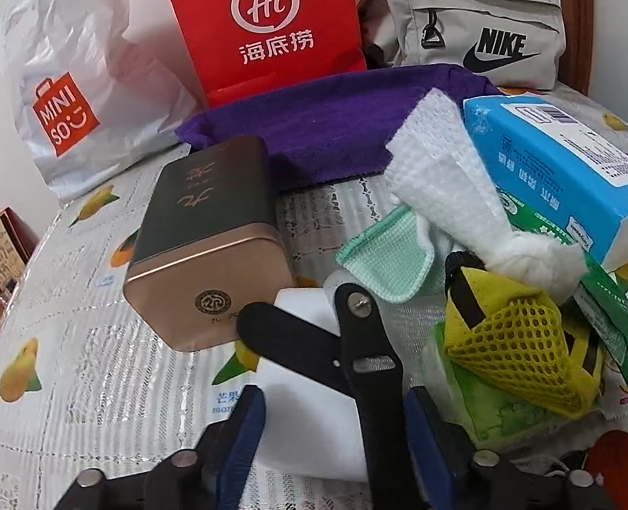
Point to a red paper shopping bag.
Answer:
[269, 15]

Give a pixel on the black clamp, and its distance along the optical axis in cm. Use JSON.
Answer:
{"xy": [340, 350], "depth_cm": 11.5}

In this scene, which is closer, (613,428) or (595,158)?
(613,428)

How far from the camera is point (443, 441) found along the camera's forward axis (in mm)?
72

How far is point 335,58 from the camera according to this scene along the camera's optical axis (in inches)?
15.85

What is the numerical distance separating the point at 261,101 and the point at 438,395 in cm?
38.9

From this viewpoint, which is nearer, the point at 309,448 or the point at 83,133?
the point at 309,448

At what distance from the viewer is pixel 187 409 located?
149 millimetres

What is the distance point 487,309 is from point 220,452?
91mm

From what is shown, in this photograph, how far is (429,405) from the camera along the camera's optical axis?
9.0 cm

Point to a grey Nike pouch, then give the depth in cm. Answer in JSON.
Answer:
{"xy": [472, 37], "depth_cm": 36.5}

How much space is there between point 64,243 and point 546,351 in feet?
1.43

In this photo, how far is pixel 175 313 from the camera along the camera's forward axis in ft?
0.50

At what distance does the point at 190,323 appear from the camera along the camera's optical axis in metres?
0.16

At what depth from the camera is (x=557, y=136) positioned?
17.0 centimetres

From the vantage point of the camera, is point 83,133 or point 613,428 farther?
point 83,133

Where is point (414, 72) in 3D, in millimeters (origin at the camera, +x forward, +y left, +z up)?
(395, -129, 252)

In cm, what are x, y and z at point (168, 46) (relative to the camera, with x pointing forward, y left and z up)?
(39.4, 21.4, 31.6)

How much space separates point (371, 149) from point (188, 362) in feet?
0.63

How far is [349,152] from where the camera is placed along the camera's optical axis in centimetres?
24.5

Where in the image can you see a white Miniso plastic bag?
(77, 86)
